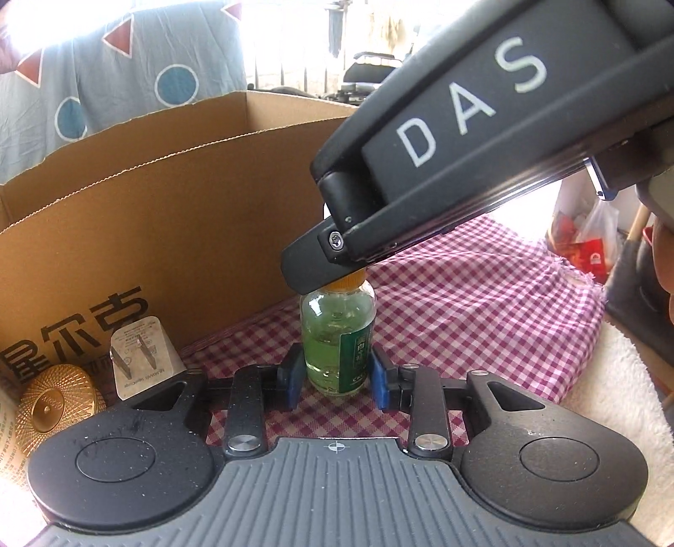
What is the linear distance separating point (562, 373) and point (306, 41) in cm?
178.4

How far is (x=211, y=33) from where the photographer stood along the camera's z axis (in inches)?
39.96

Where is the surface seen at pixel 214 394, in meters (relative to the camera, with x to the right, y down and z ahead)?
(-0.039, 0.038, 0.092)

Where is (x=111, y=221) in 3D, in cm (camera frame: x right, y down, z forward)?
(-9.4, -2.3, 10.6)

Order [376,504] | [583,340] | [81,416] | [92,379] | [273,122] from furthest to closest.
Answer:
[273,122], [583,340], [92,379], [81,416], [376,504]

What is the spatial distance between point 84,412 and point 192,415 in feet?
0.25

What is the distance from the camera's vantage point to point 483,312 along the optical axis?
20.0 centimetres

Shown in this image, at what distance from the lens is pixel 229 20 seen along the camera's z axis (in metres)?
1.02

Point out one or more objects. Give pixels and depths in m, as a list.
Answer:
- checked cloth [463, 303]: 0.208 m

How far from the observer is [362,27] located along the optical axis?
4.592 feet

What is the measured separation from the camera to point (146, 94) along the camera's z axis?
3.313 feet

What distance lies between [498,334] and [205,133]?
32.0 centimetres

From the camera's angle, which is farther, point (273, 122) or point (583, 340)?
point (273, 122)

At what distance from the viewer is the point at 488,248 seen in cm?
26.4

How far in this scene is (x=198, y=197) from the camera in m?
0.13

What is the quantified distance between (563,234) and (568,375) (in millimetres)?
980

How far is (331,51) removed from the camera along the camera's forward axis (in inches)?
56.33
